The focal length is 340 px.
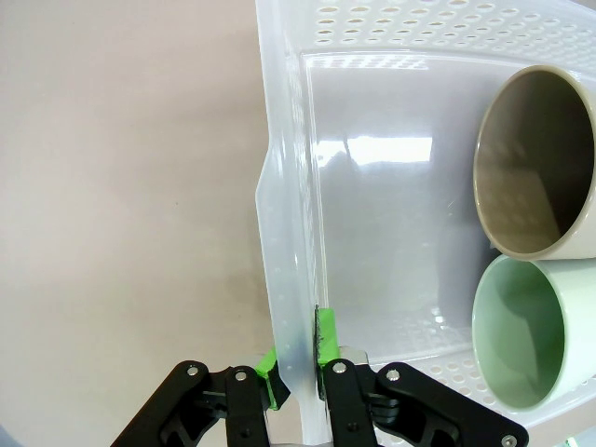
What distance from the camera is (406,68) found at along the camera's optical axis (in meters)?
0.156

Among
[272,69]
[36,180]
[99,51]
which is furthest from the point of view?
[36,180]

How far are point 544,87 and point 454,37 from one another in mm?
50

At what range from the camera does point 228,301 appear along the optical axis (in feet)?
0.655

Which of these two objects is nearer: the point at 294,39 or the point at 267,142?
the point at 294,39

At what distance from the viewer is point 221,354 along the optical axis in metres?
0.211

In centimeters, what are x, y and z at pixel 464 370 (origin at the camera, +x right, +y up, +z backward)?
(11.1, -9.4, -19.2)

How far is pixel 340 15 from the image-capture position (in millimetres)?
115

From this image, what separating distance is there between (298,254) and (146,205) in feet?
0.384

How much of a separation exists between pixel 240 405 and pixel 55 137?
0.199 meters

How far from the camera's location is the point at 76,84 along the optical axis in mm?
164

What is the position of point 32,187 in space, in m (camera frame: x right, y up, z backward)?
(-0.186, 0.028, -0.183)

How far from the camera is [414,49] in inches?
5.94

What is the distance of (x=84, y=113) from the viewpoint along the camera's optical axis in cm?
16.9

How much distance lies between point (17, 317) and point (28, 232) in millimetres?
93

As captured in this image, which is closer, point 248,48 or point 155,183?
point 248,48

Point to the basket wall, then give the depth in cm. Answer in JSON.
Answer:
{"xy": [279, 233], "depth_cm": 10.4}

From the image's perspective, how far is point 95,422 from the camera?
0.806ft
